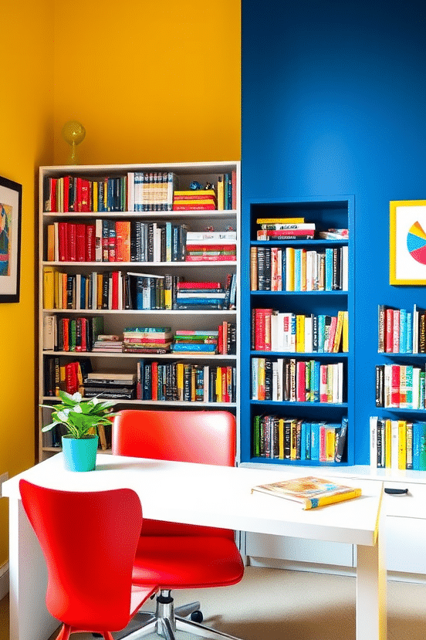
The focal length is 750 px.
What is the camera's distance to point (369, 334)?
4.14 metres

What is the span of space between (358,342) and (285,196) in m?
0.90

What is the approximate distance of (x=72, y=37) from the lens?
15.3ft

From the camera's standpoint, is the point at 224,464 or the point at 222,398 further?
the point at 222,398

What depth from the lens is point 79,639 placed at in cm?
320

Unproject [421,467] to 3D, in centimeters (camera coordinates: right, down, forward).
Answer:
(110, 78, 399)

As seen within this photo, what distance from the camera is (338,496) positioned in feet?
8.58

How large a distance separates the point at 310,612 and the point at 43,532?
1.79 m

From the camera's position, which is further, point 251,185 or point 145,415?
point 251,185

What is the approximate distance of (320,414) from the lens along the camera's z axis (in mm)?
4359

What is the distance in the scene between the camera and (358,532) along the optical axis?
2329 mm

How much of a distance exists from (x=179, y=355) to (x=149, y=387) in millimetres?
265

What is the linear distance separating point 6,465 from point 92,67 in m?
2.48

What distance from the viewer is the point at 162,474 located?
296 centimetres

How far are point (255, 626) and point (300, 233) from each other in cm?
205

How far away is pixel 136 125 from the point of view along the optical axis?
4.59 metres

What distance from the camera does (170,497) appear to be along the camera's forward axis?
8.62ft

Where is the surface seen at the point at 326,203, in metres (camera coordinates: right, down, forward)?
(0.64, -0.65, 4.26)

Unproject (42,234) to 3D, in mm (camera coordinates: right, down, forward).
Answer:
(-989, -496, 4315)

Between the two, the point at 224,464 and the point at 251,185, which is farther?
the point at 251,185

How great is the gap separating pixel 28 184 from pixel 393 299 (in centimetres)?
211
